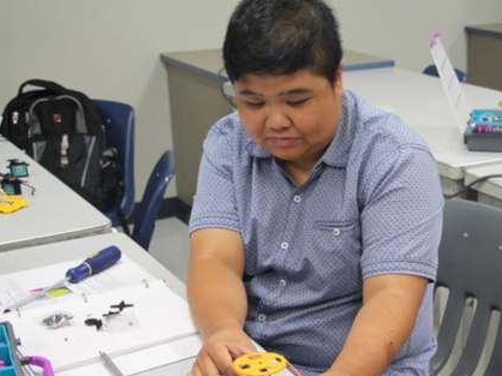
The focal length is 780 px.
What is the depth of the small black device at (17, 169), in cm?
210.9
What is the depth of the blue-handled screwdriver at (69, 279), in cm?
145.2
